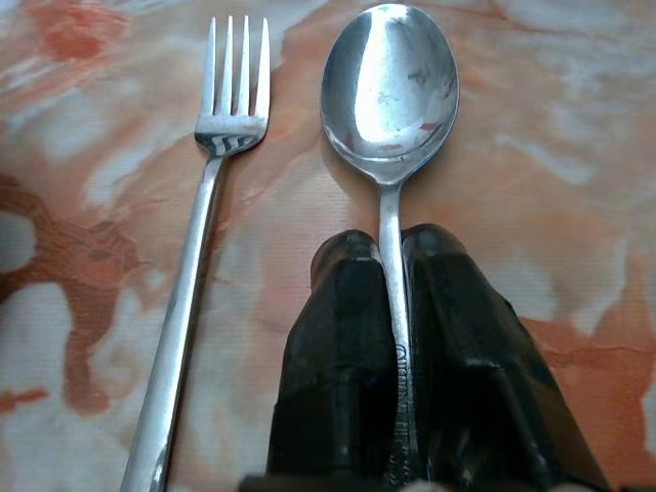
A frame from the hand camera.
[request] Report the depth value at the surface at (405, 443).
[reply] Approx. 7.6 centimeters
